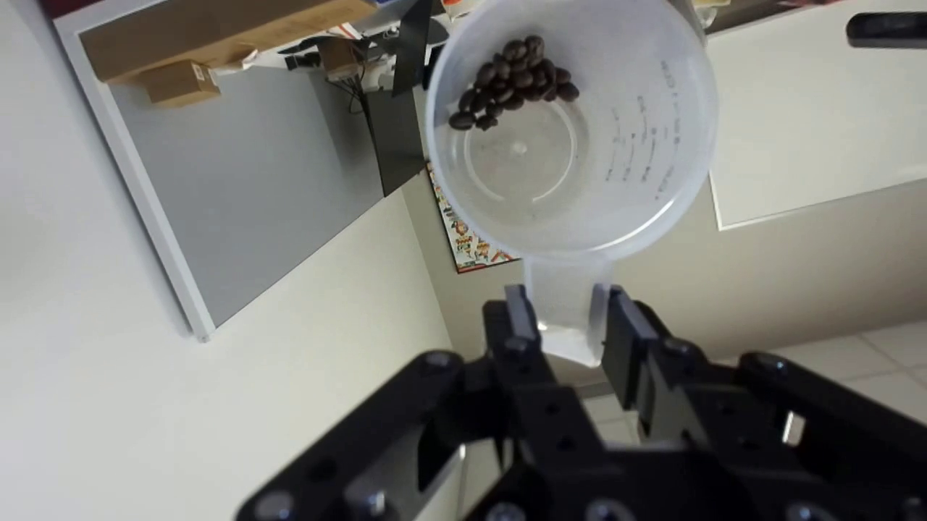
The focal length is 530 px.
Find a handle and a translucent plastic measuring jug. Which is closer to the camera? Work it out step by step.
Handle: pixel (568, 284), depth ≈ 16.5 cm
Translucent plastic measuring jug: pixel (571, 183), depth ≈ 19.6 cm
Comparison: 16.5 < 19.6
Answer: handle
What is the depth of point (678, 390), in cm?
10.3
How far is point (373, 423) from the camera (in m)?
0.10
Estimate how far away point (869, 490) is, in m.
0.10
